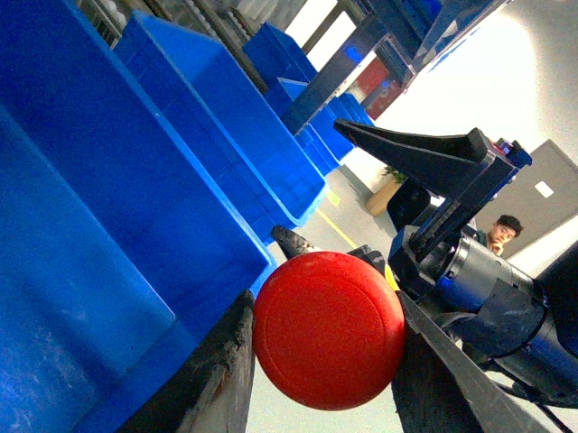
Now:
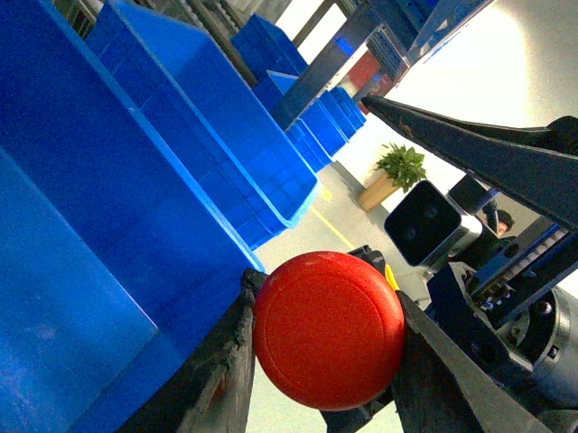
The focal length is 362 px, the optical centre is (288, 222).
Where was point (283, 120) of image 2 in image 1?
[292, 125]
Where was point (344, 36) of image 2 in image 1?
[353, 44]
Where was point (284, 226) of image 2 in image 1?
[294, 225]
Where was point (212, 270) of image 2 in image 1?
[228, 261]
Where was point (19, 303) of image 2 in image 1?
[55, 288]
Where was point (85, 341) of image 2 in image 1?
[112, 325]
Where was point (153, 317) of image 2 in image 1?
[172, 306]
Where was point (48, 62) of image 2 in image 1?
[83, 72]
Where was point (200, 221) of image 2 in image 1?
[217, 216]
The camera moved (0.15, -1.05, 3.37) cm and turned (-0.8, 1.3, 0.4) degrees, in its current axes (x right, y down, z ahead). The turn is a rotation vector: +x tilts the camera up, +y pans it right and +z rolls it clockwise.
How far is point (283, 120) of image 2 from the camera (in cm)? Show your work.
Same point in image 1: (292, 125)
Lens distortion: small
Corrected for the turn = (292, 125) rotated by (0.8, -1.3, -0.4) degrees = (283, 120)
Disparity in x = 283 - 283 = 0 px, too small to triangulate
Estimated depth: about 84.1 cm
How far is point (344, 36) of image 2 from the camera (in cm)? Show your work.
Same point in image 1: (353, 44)
Lens distortion: small
Corrected for the turn = (353, 44) rotated by (0.8, -1.3, -0.4) degrees = (344, 38)
Disparity in y = 38 - 36 = 2 px, too small to triangulate
Estimated depth: about 76.5 cm
